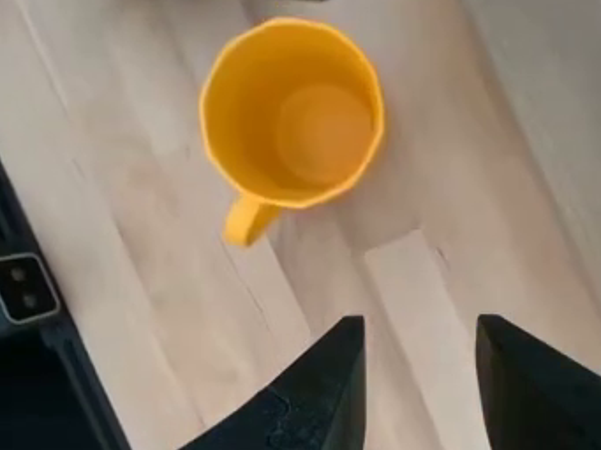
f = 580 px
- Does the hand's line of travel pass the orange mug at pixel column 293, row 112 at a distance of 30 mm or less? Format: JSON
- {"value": false}
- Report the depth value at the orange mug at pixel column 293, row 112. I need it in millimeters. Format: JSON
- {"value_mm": 359}
